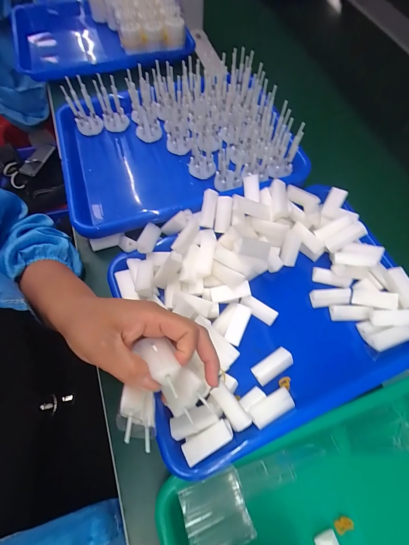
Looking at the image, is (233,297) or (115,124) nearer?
(233,297)

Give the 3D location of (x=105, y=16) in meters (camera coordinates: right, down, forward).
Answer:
(-0.197, -0.509, 0.530)

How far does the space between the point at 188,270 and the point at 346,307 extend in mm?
195

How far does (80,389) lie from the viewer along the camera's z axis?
27.7cm

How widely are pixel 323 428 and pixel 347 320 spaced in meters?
0.125

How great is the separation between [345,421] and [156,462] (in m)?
0.204

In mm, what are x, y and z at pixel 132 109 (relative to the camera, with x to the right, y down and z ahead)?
(-115, -259, 425)

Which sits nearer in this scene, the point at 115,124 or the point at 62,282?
the point at 62,282

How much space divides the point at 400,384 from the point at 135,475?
0.961 ft

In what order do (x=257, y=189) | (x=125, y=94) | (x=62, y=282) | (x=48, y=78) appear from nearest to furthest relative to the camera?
(x=62, y=282)
(x=257, y=189)
(x=125, y=94)
(x=48, y=78)

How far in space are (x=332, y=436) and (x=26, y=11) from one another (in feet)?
2.887

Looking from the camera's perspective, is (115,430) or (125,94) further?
(125,94)

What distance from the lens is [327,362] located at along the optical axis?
0.313m

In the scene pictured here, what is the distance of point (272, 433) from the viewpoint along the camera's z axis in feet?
0.848

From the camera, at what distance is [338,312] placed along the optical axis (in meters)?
0.322

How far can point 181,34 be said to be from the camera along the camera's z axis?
1.676ft

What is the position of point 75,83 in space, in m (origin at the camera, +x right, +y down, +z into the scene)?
(-0.185, -0.270, 0.383)

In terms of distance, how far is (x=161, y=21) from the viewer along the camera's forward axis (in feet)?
1.543

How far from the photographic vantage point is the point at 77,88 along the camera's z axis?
0.384 m

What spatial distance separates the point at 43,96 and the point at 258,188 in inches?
35.13

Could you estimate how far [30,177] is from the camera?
30.89 inches

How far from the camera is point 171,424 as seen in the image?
256mm

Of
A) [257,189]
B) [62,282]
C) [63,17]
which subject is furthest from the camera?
[63,17]
